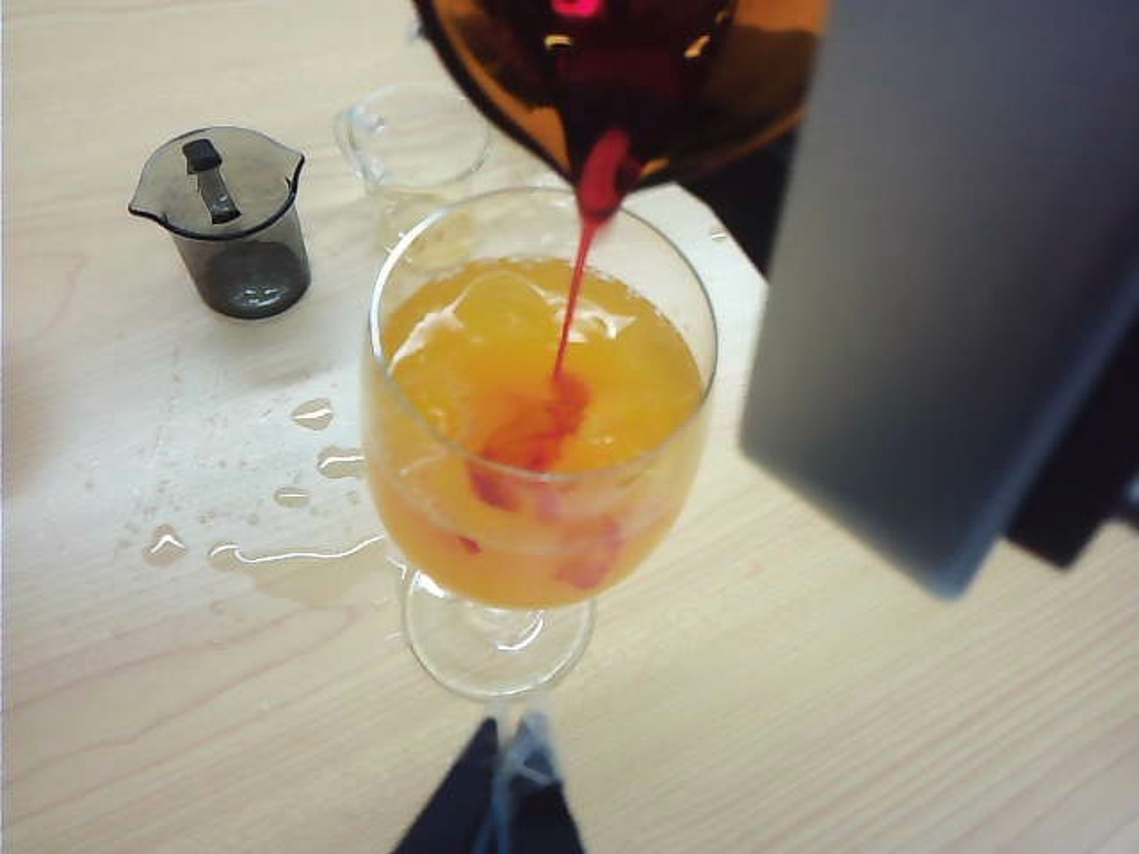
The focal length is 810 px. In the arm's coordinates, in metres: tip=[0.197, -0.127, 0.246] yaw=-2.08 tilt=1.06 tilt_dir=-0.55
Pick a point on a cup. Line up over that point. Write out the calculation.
Cup: pixel (605, 54)
Where the gripper would land: below the image
Error right in the image ≈ 0.007 m
Error up in the image ≈ 0.090 m
Image right, in the arm's axes = (cos(yaw), sin(yaw)) = (cos(-2.08), sin(-2.08)) = (-0.487, -0.873)
Image up, in the arm's axes = (-sin(yaw), cos(yaw)) = (0.873, -0.487)
Move = error right · image right + error up · image up = 0.007 · (-0.487, -0.873) + 0.090 · (0.873, -0.487) = (0.075, -0.050) m
Goal = tip + move = (0.197, -0.127) + (0.075, -0.050) = (0.272, -0.177) m
Length of the move = √(0.075² + (-0.050)²) = 0.090 m
Lined up already (within 0.02 m)? 0.090 ≥ 0.02, so no
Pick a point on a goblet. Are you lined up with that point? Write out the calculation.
Goblet: pixel (534, 410)
Where the gripper would land: below the image
Error right in the image ≈ 0.001 m
Error up in the image ≈ 0.073 m
Image right, in the arm's axes = (cos(yaw), sin(yaw)) = (cos(-2.08), sin(-2.08)) = (-0.487, -0.873)
Image up, in the arm's axes = (-sin(yaw), cos(yaw)) = (0.873, -0.487)
Move = error right · image right + error up · image up = 0.001 · (-0.487, -0.873) + 0.073 · (0.873, -0.487) = (0.063, -0.036) m
Goal = tip + move = (0.197, -0.127) + (0.063, -0.036) = (0.260, -0.163) m
Length of the move = √(0.063² + (-0.036)²) = 0.073 m
Lined up (within 0.02 m)? 0.073 ≥ 0.02, so no
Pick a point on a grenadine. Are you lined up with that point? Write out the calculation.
Grenadine: pixel (605, 175)
Where the gripper would land: below the image
Error right in the image ≈ 0.007 m
Error up in the image ≈ 0.073 m
Image right, in the arm's axes = (cos(yaw), sin(yaw)) = (cos(-2.08), sin(-2.08)) = (-0.487, -0.873)
Image up, in the arm's axes = (-sin(yaw), cos(yaw)) = (0.873, -0.487)
Move = error right · image right + error up · image up = 0.007 · (-0.487, -0.873) + 0.073 · (0.873, -0.487) = (0.060, -0.042) m
Goal = tip + move = (0.197, -0.127) + (0.060, -0.042) = (0.257, -0.169) m
Length of the move = √(0.060² + (-0.042)²) = 0.073 m
Lined up (within 0.02 m)? 0.073 ≥ 0.02, so no
